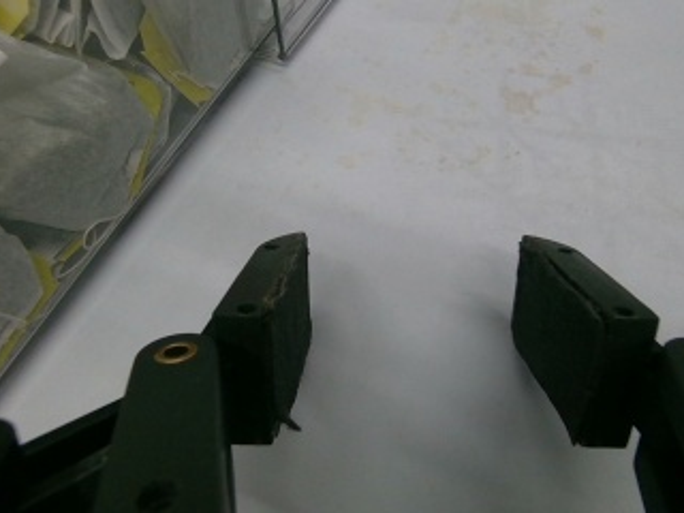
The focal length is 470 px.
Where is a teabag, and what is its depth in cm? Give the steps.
Position in the image: (41, 159)
Edges: (12, 219), (63, 56)
Size in the image = √((63 − 12)² + (219 − 56)²) = 171 px
Actual size ≈ 3.5 cm
Distance from the camera = focal length × actual size ÷ size in the image = 470 × 3.5 ÷ 171 = 9.6 cm
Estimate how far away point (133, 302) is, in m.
0.10
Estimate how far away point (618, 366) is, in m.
0.07
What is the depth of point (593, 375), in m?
0.07
